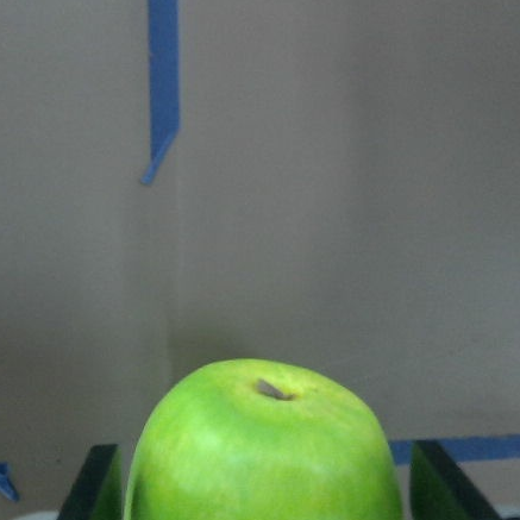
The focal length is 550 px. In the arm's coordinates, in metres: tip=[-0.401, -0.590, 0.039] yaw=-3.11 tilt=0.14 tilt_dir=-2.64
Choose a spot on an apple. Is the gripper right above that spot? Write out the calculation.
Apple: pixel (260, 455)
Going straight down, the gripper lands at: (262, 461)
Gap right in the picture ~ -0.003 m
Gap up in the picture ~ 0.007 m
Picture right, in the arm's axes = (cos(yaw), sin(yaw)) = (cos(-3.11), sin(-3.11)) = (-1.000, -0.032)
Picture up, in the arm's axes = (-sin(yaw), cos(yaw)) = (0.032, -1.000)
Move = gap right * picture right + gap up * picture up = -0.003 * (-1.000, -0.032) + 0.007 * (0.032, -1.000) = (0.003, -0.007) m
New position = tip + move = (-0.401, -0.590) + (0.003, -0.007) = (-0.398, -0.597) m
Distance to move = sqrt(0.003**2 + (-0.007)**2) = 0.008 m
Lined up (within 0.02 m)? 0.008 < 0.02, so yes
